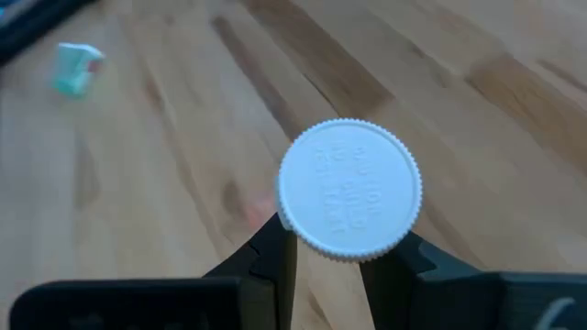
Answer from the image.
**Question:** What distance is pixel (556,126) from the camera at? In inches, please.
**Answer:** 7.4 inches, roughly.

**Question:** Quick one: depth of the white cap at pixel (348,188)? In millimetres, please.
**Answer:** 66 millimetres.

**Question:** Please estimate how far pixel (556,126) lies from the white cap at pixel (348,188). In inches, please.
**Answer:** About 7.9 inches, straight-line.

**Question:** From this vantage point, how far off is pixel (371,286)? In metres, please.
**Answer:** I'd say 0.085 metres.

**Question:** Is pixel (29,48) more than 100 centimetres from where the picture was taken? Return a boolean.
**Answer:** False

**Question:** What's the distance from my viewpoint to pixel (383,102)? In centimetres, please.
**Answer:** It's about 23.3 centimetres away.

